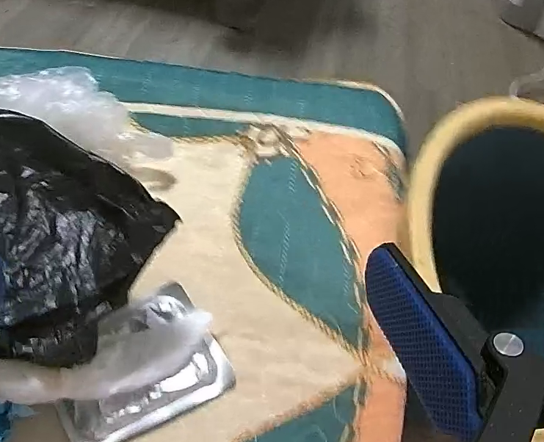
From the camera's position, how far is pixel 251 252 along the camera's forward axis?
0.896ft

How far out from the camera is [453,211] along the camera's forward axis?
419 millimetres

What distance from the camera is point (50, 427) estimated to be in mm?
209

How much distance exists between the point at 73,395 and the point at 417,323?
16.5 centimetres

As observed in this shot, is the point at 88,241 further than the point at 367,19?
No

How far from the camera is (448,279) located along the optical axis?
1.557 ft

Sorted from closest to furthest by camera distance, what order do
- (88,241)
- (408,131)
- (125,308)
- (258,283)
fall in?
(88,241)
(125,308)
(258,283)
(408,131)

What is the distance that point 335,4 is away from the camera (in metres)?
0.79

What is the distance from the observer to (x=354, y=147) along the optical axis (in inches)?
12.41

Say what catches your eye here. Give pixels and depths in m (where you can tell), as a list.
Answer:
- patterned table cover (300,382): 0.237 m
- clear plastic bag (56,92)
- silver blister pack (152,390): 0.221 m
- crumpled black plastic bag (20,214): 0.187 m

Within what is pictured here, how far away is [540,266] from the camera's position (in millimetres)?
420

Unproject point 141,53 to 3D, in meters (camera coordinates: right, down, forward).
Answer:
(-0.205, -0.263, 0.660)

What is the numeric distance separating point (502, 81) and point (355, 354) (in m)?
0.71

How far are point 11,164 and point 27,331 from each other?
8.3 cm

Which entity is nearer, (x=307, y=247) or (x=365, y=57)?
(x=307, y=247)

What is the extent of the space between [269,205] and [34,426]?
195 mm

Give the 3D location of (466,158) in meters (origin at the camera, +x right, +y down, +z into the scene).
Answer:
(0.158, -0.042, 0.338)

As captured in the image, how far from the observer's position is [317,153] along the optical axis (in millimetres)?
309
